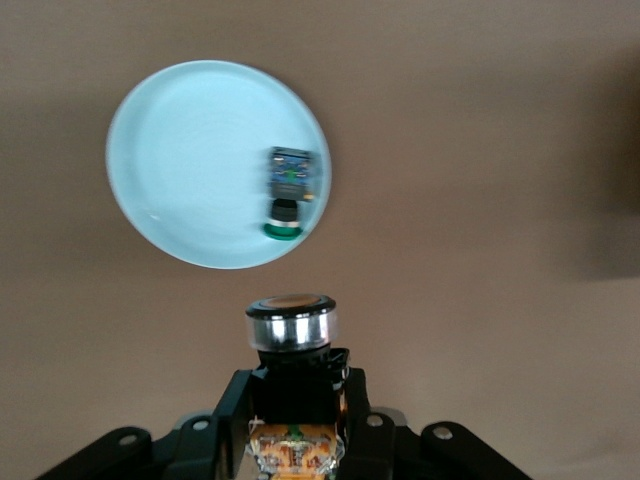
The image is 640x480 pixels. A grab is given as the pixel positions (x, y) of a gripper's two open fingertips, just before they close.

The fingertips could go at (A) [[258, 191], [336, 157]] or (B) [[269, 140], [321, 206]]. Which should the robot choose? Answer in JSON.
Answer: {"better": "A", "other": "off_balance"}

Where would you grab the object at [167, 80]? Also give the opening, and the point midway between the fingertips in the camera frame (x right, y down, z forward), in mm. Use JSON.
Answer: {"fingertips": [[255, 188], [324, 221]], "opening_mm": 72, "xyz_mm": [-30, -36, 362]}

